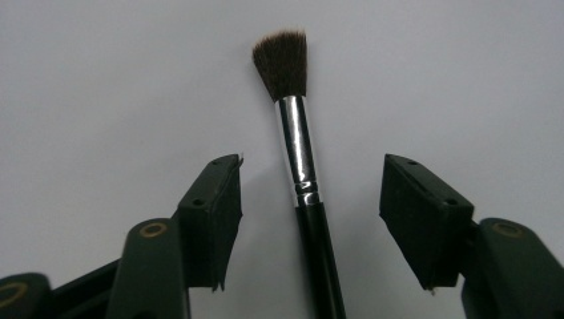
- the surface at [146, 132] observed depth: 0.13 metres
- the surface at [502, 96] observed depth: 0.13 metres
- the surface at [244, 133] observed depth: 0.13 metres
- the surface at [484, 291] observed depth: 0.06 metres
- the surface at [142, 217] observed depth: 0.12 metres
- the surface at [149, 227] observed depth: 0.07 metres
